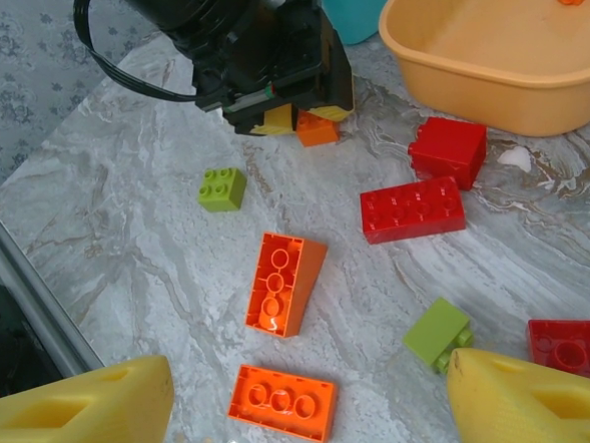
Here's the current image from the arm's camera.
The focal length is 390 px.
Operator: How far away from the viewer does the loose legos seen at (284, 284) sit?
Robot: 0.252 m
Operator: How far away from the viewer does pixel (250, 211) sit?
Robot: 0.326 m
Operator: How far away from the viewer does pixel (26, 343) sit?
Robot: 0.341 m
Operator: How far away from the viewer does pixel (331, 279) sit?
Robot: 0.269 m
